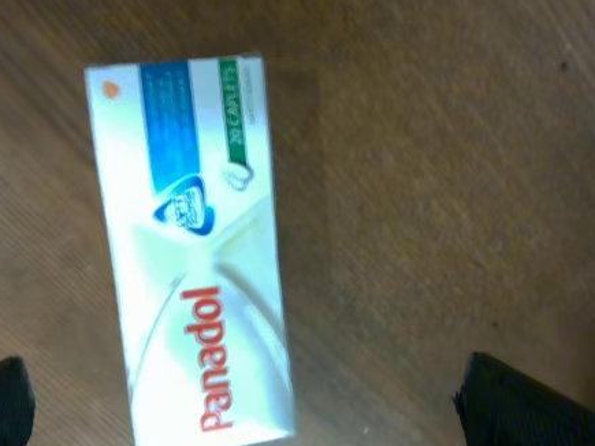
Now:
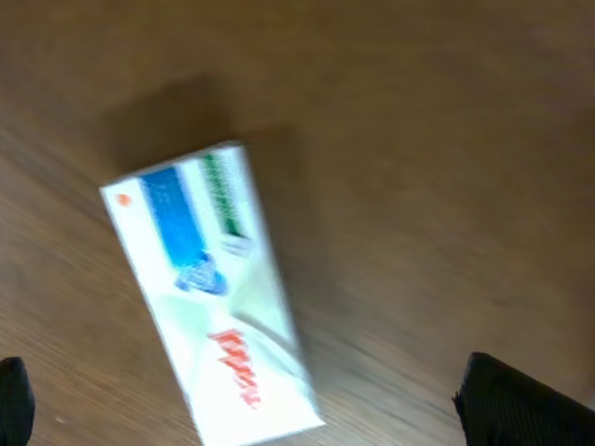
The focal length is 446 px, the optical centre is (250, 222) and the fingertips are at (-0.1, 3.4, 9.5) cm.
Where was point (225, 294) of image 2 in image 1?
[213, 237]
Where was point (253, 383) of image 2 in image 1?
[221, 365]
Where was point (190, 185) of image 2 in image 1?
[197, 90]
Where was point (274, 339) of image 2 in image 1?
[259, 309]
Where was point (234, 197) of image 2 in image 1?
[245, 117]
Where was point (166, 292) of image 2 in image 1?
[140, 222]
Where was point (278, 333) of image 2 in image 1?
[267, 300]
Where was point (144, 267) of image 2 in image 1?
[117, 186]
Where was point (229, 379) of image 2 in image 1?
[192, 356]
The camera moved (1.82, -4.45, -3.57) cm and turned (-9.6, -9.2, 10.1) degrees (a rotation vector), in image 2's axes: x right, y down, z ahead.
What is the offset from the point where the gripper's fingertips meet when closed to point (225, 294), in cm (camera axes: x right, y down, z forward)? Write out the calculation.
Same point in image 1: (213, 237)
Lens distortion: small
Without the rotation = (213, 237) rotated by (9.6, 9.2, -10.1) degrees = (281, 162)
Disparity in y = 162 - 294 = -132 px
Pixels from centre = 162 - 222 = -60 px
Depth = (focal length * move down - pixels from centre * move ahead) / disparity = (446 * (-4.45) - (-60) * (-3.57)) / (-132) = (-1984.7 - 214.2) / (-132) = -2198.9 / (-132) = 16.7 cm
Right of the camera = (x - centre x) * depth / focal length = (225 - 250) * 16.7 / 446 = -0.9 cm
Down from the camera = (y - centre y) * depth / focal length = (294 - 222) * 16.7 / 446 = 2.7 cm
From the fingertips = (right, down, depth) - fingertips = (-0.9, 2.7, 16.7) - (-0.1, 3.4, 9.5) = (-0.8, -0.7, 7.2) cm
Would the fingertips close on that exact spot? no
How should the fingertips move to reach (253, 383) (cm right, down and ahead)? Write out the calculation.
Same point in image 1: (221, 365)
Lens distortion: small
Without the rotation = (221, 365) rotated by (9.6, 9.2, -10.1) degrees = (311, 283)
Disparity in y = 283 - 383 = -100 px
Pixels from centre = 283 - 222 = 61 px
Depth = (focal length * move down - pixels from centre * move ahead) / disparity = (446 * (-4.45) - 61 * (-3.57)) / (-100) = (-1984.7 - (-217.77)) / (-100) = -1766.93 / (-100) = 17.7 cm
Right of the camera = (x - centre x) * depth / focal length = (253 - 250) * 17.7 / 446 = 0.1 cm
Down from the camera = (y - centre y) * depth / focal length = (383 - 222) * 17.7 / 446 = 6.4 cm
From the fingertips = (right, down, depth) - fingertips = (0.1, 6.4, 17.7) - (-0.1, 3.4, 9.5) = (0.2, 3.0, 8.2) cm
Would the fingertips close on that exact spot? no
